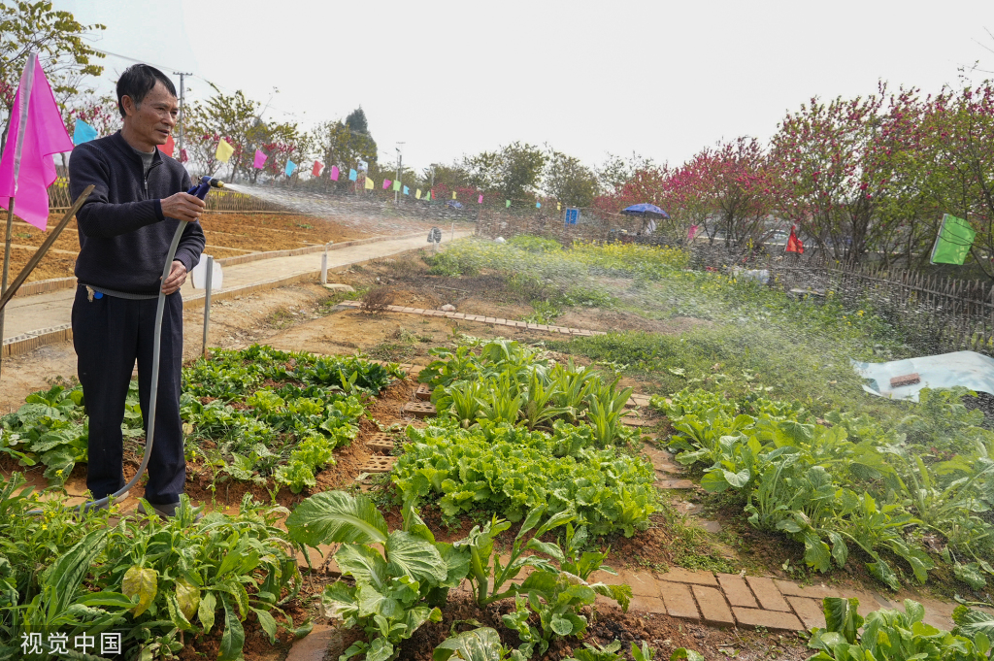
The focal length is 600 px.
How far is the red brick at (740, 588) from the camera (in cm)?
258.7
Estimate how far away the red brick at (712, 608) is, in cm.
245.3
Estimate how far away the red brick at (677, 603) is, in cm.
246.9
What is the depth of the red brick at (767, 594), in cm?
258.2
